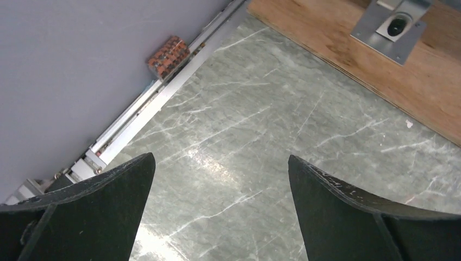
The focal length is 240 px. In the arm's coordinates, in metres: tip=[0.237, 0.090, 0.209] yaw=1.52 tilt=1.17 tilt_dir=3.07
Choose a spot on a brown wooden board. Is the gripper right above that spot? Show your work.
Brown wooden board: pixel (348, 49)
Spot straight below the gripper: (218, 182)
Offset right in the picture ≈ 0.210 m
Offset up in the picture ≈ 0.219 m
Picture right, in the arm's axes = (cos(yaw), sin(yaw)) = (cos(1.52), sin(1.52)) = (0.051, 0.999)
Picture up, in the arm's axes = (-sin(yaw), cos(yaw)) = (-0.999, 0.051)
Move = offset right × picture right + offset up × picture up = 0.210 × (0.051, 0.999) + 0.219 × (-0.999, 0.051) = (-0.208, 0.221) m
Target = tip + move = (0.237, 0.090) + (-0.208, 0.221) = (0.029, 0.311) m
Distance to move = √((-0.208)² + 0.221²) = 0.303 m
Lined up (within 0.02 m)? 0.303 ≥ 0.02, so no
